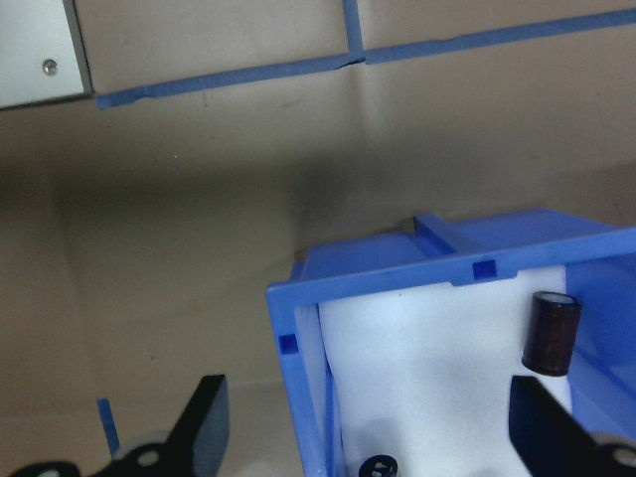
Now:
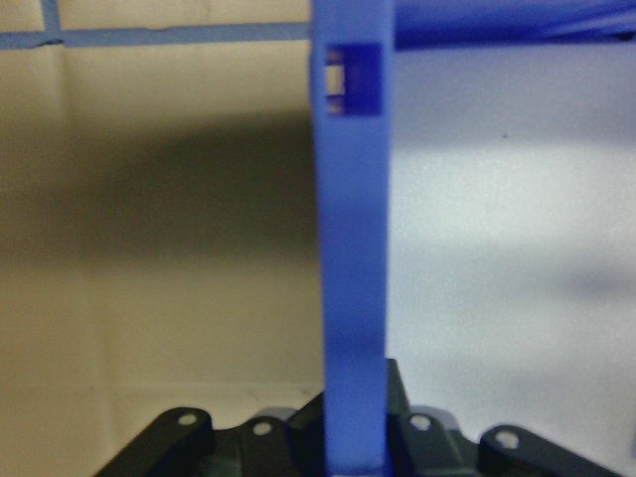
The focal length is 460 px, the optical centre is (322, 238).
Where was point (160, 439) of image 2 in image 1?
on the gripper
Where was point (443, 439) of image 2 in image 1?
on the gripper
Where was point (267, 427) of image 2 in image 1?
on the gripper
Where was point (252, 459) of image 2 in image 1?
on the gripper
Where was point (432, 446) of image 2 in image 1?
on the gripper
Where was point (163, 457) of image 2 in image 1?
on the gripper
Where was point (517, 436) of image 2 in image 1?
on the gripper
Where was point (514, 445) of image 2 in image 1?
on the gripper
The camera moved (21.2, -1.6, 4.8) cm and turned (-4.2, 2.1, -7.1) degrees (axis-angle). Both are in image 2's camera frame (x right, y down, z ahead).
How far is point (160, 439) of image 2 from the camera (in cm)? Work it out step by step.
Match in image 1: it moves with the camera, so can't triangulate
Depth ≈ 10.5 cm
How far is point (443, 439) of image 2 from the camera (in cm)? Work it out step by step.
Match in image 1: it moves with the camera, so can't triangulate
Depth ≈ 10.7 cm
